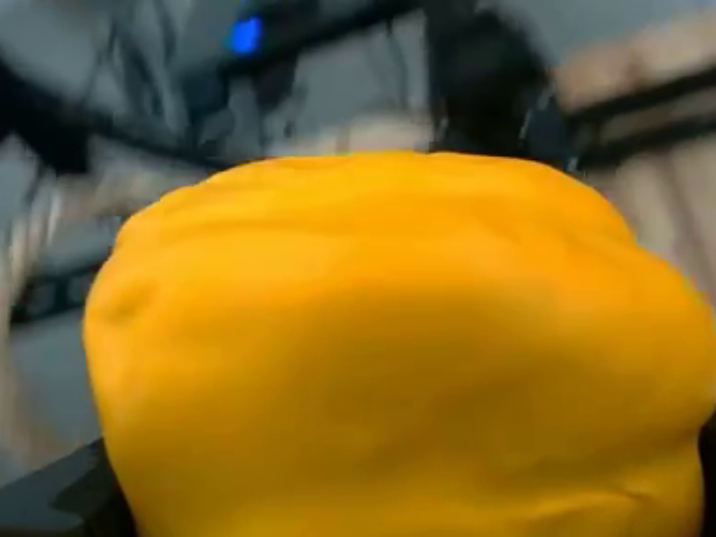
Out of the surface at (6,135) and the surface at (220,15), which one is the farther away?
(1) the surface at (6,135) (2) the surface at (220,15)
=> (2) the surface at (220,15)
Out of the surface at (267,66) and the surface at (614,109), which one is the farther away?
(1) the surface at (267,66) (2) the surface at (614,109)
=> (1) the surface at (267,66)
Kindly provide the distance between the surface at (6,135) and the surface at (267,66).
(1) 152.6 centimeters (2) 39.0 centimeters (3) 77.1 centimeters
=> (2) 39.0 centimeters
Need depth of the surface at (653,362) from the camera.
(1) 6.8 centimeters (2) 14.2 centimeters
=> (1) 6.8 centimeters
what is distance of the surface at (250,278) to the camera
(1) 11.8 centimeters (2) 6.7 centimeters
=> (2) 6.7 centimeters
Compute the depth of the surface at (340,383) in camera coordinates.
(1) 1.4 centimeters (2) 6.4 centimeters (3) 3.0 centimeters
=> (2) 6.4 centimeters
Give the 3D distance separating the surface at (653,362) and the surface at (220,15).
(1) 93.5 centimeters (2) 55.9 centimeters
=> (1) 93.5 centimeters
